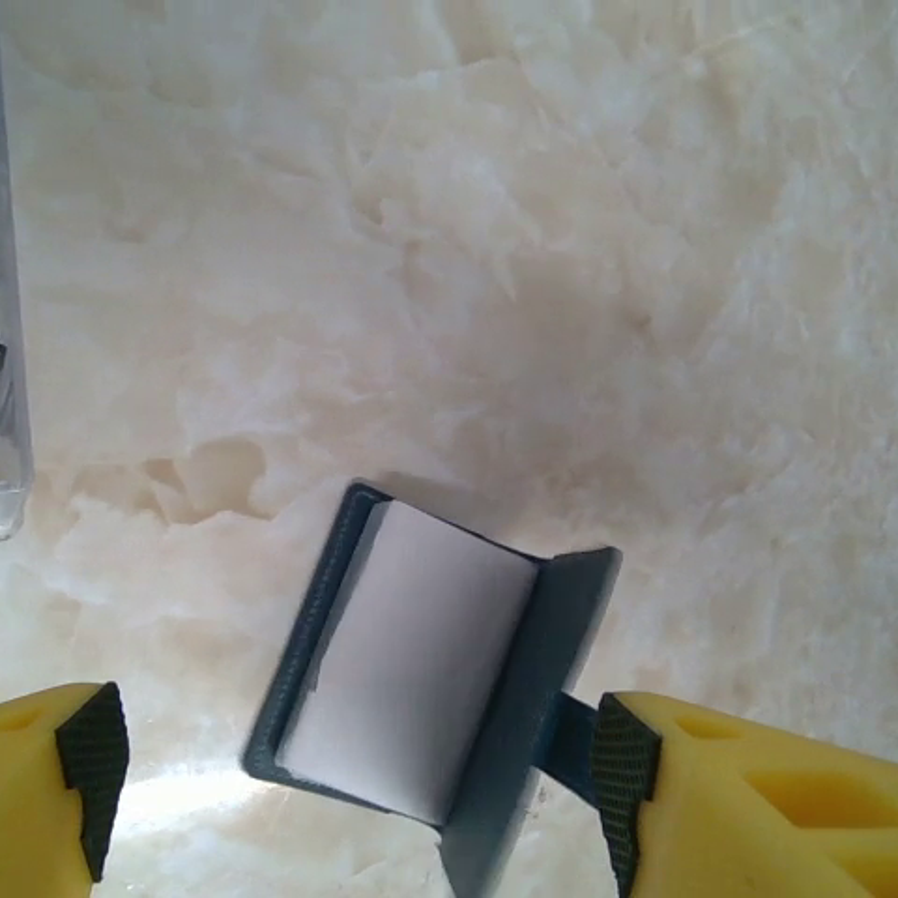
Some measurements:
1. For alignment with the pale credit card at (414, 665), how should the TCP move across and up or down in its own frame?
1.8cm to the right, 9.8cm down
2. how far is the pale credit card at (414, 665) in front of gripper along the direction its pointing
12.0cm
